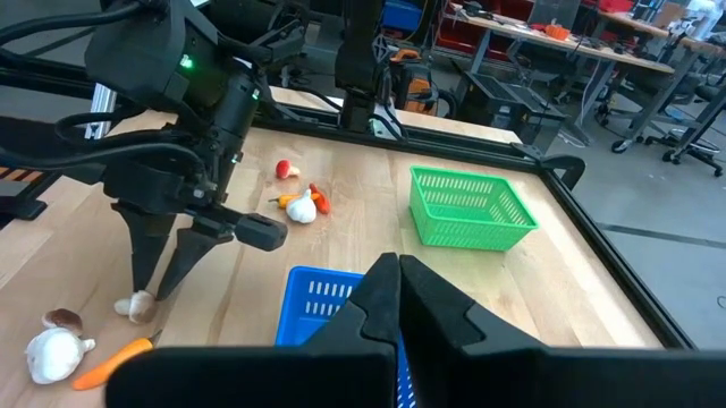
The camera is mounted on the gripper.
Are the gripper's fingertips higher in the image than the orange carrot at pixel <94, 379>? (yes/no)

yes

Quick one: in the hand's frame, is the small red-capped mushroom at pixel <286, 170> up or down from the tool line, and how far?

down by 3.0 inches

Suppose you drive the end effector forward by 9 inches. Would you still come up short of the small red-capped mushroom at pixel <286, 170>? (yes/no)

yes

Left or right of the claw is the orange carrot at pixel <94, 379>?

left

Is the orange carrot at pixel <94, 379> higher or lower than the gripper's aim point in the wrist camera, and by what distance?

down by 6.2 inches

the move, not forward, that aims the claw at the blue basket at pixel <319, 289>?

left by 2.1 inches; down by 5.3 inches

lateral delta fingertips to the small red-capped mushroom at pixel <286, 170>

left by 4.7 inches

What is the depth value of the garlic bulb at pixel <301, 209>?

17.5 inches

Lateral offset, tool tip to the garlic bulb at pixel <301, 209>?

left by 3.5 inches

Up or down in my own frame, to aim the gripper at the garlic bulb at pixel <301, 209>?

down

